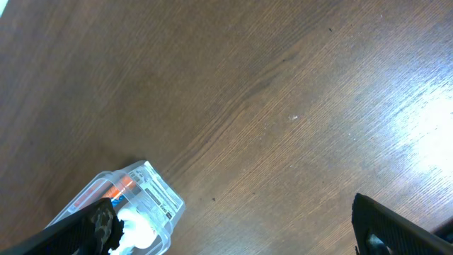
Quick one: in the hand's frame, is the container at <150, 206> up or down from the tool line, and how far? Move 16.1cm down.
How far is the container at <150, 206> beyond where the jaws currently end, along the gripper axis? About 17.1cm along the axis.
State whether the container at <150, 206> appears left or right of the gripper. Going by the photo, left.
